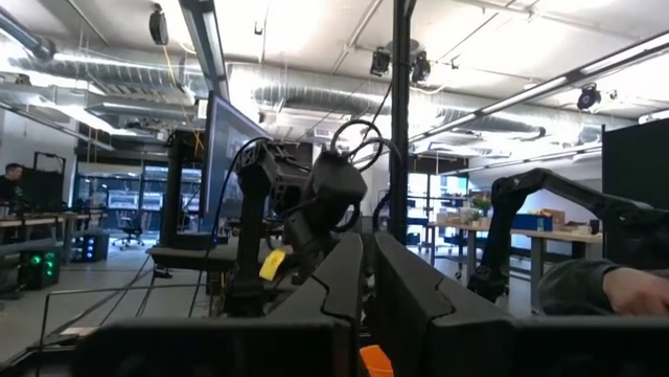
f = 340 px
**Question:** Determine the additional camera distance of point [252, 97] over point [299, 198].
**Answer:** roughly 4.20 m

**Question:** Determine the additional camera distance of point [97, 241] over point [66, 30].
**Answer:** roughly 1.34 m

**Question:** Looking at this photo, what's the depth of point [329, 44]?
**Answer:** roughly 3.98 m

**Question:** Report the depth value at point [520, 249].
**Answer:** roughly 3.98 m

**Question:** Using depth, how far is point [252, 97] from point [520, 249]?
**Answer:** roughly 3.90 m

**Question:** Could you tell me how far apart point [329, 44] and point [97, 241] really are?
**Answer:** roughly 4.68 m

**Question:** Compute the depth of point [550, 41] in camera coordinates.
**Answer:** roughly 3.66 m

